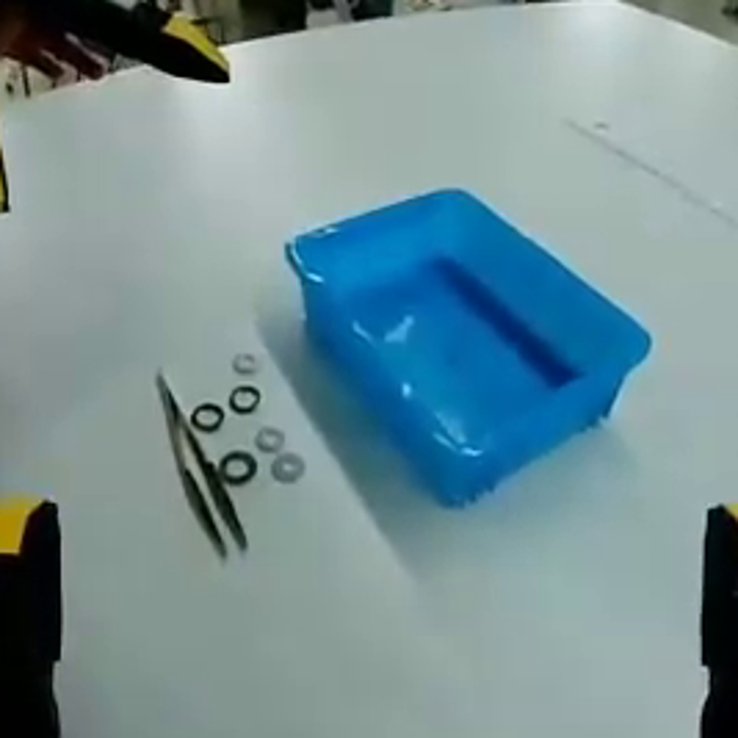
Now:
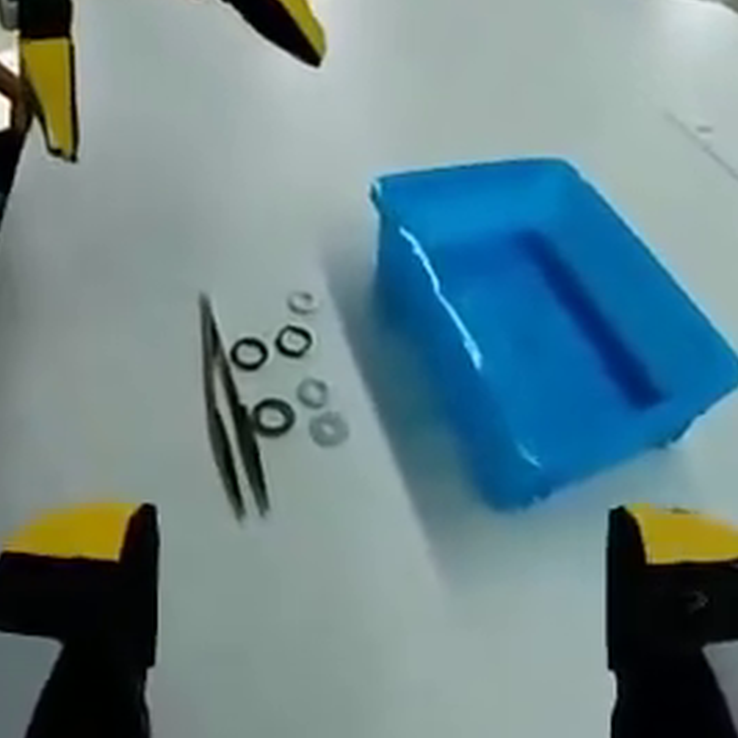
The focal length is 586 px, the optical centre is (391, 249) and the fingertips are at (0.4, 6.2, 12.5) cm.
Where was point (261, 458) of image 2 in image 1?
[233, 504]
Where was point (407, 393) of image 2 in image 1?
[351, 423]
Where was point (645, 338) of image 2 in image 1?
[557, 331]
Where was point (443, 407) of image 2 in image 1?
[384, 428]
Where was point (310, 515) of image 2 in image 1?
[283, 545]
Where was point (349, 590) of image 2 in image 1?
[328, 602]
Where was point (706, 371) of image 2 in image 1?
[615, 348]
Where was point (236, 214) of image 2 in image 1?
[176, 295]
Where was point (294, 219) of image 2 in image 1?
[228, 291]
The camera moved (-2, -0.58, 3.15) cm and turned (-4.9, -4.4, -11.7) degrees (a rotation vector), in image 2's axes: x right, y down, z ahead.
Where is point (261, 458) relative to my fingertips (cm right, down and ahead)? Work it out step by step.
Match in image 1: (233, 504)
Lens distortion: too large to triangulate
Depth by eye ~ 22.5 cm
Right of the camera ~ -5.3 cm
Down from the camera ~ 8.6 cm
Offset = (right, down, depth) - fingertips = (-5.3, 8.6, 22.5) - (0.4, 6.2, 12.5) = (-5.7, 2.4, 10.0) cm
Between the fingers? no
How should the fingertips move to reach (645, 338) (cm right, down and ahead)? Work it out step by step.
Match in image 1: (557, 331)
Lens distortion: too large to triangulate
Depth by eye ~ 27.1 cm
Right of the camera ~ 12.7 cm
Down from the camera ~ 4.5 cm
Offset = (right, down, depth) - fingertips = (12.7, 4.5, 27.1) - (0.4, 6.2, 12.5) = (12.3, -1.7, 14.6) cm
Between the fingers? no
